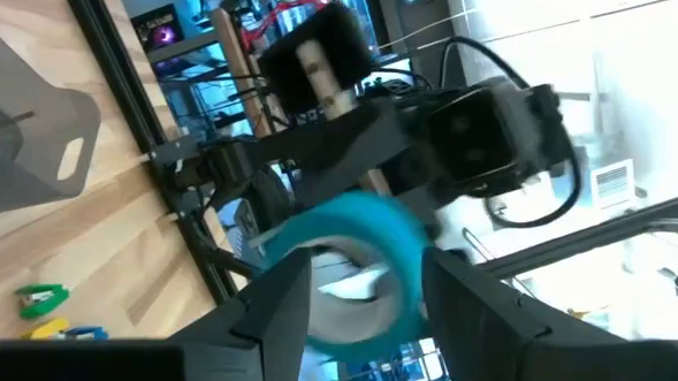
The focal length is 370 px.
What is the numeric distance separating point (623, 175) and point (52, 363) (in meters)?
3.702

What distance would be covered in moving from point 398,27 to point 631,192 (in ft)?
10.185

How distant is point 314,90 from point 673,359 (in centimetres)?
20.2

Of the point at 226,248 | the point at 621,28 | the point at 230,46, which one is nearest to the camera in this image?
the point at 226,248

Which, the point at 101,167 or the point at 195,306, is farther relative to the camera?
the point at 195,306

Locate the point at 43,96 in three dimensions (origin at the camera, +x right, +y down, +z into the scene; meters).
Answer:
(-0.296, -0.095, 0.368)

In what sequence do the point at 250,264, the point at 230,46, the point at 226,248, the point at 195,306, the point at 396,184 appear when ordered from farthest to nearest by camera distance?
the point at 230,46 > the point at 226,248 > the point at 250,264 > the point at 195,306 > the point at 396,184

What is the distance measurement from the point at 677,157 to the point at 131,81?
3.339 meters

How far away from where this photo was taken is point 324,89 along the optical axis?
206 mm

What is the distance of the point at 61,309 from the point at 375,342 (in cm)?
37.2

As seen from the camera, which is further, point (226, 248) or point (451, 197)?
point (226, 248)

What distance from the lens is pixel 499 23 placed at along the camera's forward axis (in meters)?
4.131

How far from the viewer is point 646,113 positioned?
2738 mm

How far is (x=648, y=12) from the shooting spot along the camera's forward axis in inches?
103.97

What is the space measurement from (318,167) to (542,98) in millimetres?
162

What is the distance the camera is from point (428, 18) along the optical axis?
4.667 metres

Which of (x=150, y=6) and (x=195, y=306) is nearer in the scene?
(x=195, y=306)

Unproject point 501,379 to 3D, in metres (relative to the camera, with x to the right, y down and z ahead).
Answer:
(0.029, 0.034, 0.066)

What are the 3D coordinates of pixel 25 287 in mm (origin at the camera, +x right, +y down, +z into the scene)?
(-285, 88, 332)

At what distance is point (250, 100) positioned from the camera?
74.37 inches

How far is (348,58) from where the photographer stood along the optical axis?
0.208 meters

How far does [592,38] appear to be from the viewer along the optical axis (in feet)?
10.092

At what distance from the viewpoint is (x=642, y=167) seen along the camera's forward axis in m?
2.823
